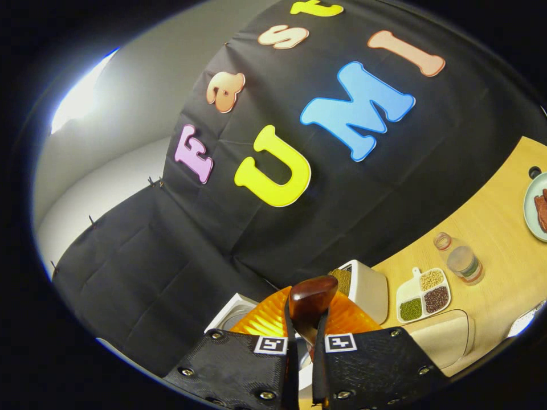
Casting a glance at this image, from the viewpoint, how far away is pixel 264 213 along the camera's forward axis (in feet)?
2.751

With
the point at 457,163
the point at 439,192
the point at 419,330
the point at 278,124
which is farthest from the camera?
the point at 278,124

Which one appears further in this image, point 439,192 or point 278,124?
point 278,124

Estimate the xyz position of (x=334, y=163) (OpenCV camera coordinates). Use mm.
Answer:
(210, -167, 610)

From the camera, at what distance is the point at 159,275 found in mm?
1023

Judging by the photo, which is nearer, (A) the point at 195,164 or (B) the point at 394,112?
(B) the point at 394,112

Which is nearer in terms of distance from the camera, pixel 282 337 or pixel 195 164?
pixel 282 337

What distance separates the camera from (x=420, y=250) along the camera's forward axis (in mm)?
445

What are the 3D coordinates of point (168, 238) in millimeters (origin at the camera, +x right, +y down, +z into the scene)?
(-681, 235, 1029)

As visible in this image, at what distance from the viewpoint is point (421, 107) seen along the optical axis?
36.1cm

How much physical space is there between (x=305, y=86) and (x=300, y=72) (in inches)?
3.20

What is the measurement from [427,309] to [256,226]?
2.593 ft

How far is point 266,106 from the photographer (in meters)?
0.639

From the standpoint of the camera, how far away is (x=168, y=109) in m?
1.565

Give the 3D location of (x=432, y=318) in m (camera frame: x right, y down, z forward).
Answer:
(0.374, 0.325, 0.235)

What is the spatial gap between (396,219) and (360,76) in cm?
60.8

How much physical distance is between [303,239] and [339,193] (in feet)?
0.946

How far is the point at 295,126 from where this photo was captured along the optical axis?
2.038 feet

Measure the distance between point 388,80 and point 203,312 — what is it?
164.1cm

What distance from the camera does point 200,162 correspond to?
907mm

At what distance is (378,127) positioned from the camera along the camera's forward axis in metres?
0.475

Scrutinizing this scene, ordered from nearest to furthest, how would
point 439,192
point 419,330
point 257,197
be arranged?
1. point 419,330
2. point 439,192
3. point 257,197

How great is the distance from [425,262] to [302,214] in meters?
0.512
